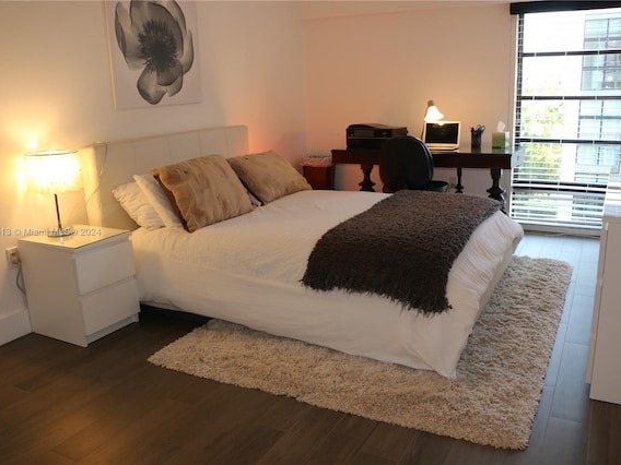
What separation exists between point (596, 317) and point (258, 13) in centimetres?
382

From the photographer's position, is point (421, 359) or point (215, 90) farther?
point (215, 90)

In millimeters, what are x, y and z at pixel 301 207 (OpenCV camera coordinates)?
(-60, -159, 3848)

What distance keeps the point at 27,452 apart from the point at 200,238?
56.0 inches

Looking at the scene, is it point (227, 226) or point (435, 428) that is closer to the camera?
point (435, 428)

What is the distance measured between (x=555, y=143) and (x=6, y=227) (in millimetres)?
4221

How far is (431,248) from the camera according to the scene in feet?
9.18

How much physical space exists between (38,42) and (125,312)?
5.16 ft

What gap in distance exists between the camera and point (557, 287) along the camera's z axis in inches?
147

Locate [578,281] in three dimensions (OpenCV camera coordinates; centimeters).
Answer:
(176, 32, 391)

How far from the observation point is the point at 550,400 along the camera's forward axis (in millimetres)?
2537

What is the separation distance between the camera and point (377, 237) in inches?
116

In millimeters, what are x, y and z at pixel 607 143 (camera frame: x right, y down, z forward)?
(2418, -726, 4859)

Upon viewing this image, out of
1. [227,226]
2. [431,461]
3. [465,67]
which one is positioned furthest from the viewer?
[465,67]

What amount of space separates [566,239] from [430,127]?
1.46m

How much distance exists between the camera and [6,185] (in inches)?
125

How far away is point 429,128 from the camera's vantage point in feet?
16.9

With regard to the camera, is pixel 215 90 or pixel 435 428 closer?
pixel 435 428

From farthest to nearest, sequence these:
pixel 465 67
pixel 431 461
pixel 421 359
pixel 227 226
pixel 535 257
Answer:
1. pixel 465 67
2. pixel 535 257
3. pixel 227 226
4. pixel 421 359
5. pixel 431 461

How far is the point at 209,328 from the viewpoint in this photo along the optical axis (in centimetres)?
335

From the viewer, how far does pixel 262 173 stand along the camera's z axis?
4.18m

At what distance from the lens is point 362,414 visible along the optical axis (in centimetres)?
245

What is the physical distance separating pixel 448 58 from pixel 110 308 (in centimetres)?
360
